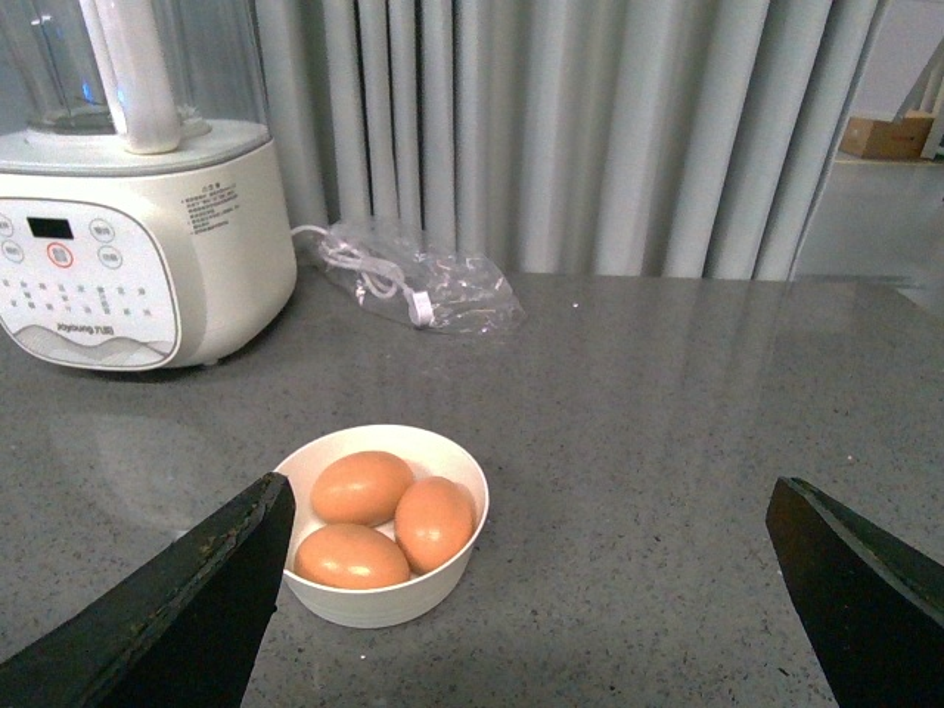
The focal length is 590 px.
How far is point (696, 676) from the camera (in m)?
0.271
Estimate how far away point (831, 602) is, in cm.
8.5
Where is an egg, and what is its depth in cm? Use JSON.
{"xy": [359, 490], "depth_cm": 32.1}
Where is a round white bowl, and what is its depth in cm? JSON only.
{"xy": [431, 453], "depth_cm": 35.1}
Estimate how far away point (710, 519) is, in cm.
35.7
